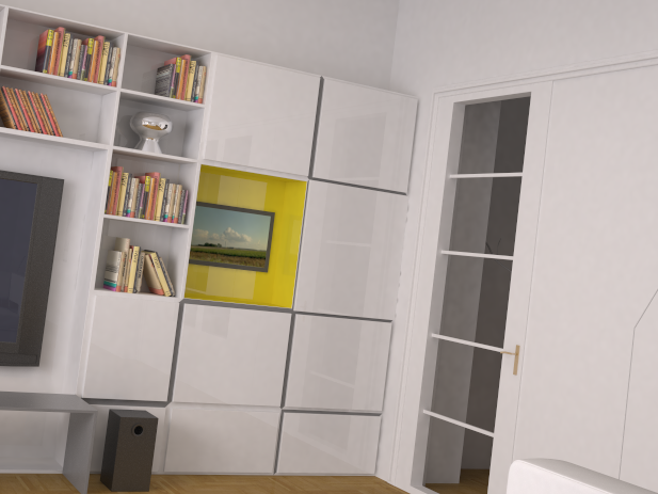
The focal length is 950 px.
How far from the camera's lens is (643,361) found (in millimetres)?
4473

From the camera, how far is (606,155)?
15.7ft

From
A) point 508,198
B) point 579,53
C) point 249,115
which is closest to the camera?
point 579,53

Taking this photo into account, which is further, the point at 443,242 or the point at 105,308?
the point at 443,242

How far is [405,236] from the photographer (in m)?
6.21

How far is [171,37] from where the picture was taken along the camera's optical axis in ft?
18.9

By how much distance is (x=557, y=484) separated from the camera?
8.57ft

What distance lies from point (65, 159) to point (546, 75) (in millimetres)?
2742

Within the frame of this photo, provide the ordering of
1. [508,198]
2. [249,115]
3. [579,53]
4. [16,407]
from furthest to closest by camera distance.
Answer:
[508,198], [249,115], [579,53], [16,407]

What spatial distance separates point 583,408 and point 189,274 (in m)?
2.42

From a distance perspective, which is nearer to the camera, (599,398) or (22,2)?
(599,398)

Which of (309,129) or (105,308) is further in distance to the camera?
(309,129)

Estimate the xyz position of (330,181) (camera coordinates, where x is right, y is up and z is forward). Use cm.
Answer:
(1, 41, 594)

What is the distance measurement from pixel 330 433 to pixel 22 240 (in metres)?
2.25

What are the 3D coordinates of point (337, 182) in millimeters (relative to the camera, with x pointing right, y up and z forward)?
(52, 405, 5970)

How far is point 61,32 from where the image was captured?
5.12 m

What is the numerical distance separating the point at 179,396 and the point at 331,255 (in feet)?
4.21

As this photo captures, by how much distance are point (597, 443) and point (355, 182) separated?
2206 millimetres

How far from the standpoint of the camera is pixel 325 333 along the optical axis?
5956 mm

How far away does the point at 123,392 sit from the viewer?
209 inches

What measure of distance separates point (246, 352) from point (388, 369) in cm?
103

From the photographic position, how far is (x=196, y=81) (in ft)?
18.1

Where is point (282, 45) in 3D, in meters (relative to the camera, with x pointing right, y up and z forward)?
(-0.31, 1.32, 6.14)
